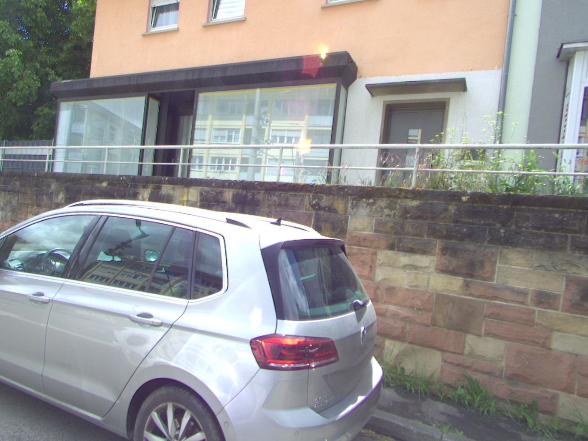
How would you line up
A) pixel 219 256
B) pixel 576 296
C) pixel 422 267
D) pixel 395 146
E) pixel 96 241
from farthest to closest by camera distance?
1. pixel 395 146
2. pixel 422 267
3. pixel 576 296
4. pixel 96 241
5. pixel 219 256

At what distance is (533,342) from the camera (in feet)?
12.1

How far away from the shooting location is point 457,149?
4268 mm

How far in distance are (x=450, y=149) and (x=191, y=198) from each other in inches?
122

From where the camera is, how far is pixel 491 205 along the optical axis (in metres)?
3.95

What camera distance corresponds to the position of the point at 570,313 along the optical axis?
3.62 meters

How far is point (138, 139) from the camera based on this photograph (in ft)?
35.1

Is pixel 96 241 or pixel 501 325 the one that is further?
pixel 501 325

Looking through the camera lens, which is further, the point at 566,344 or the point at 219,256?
the point at 566,344

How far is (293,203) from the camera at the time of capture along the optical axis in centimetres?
477

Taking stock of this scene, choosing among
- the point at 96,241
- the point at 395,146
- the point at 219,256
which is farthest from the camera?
the point at 395,146

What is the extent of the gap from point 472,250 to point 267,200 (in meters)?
2.22

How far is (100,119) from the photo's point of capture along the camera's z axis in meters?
11.1

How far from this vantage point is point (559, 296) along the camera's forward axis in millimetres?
3655

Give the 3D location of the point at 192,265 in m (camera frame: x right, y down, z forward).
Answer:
(-0.59, 0.25, 2.39)

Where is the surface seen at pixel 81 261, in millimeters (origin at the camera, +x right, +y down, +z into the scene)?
(-1463, 273, 2803)

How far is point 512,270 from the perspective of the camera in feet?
12.5

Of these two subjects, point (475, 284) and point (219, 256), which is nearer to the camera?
point (219, 256)

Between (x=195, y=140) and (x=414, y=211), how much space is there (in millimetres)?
6727

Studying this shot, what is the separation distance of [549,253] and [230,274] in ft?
9.39

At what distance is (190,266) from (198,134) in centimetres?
775

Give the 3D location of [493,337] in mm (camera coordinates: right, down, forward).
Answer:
(1735, 991, 3820)

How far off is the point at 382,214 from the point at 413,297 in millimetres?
831
